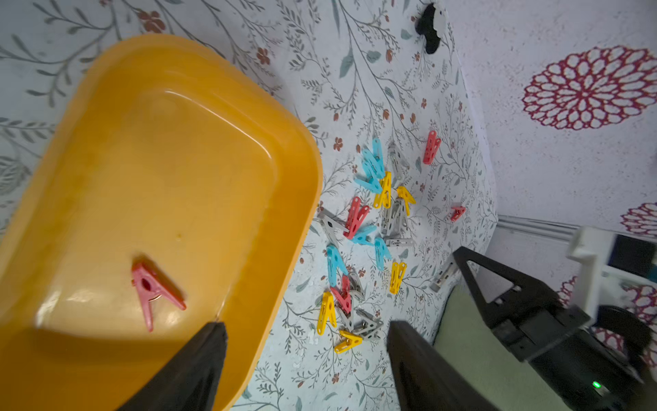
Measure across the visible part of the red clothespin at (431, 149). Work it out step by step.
Actual size ≈ 5.9 cm
Edge pixels: (428, 164), (436, 132)
Apparent size = √((436 - 428)² + (164 - 132)²) = 33 px
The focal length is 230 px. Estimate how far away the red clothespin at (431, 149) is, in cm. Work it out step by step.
Distance = focal length · actual size / apparent size = 230 · 5.9 / 33 = 41.1 cm
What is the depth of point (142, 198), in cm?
18.0
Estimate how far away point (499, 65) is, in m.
0.456
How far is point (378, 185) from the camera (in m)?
0.348
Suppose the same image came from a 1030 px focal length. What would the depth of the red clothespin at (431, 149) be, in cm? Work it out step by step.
Distance = focal length · actual size / apparent size = 1030 · 5.9 / 33 = 184.2 cm
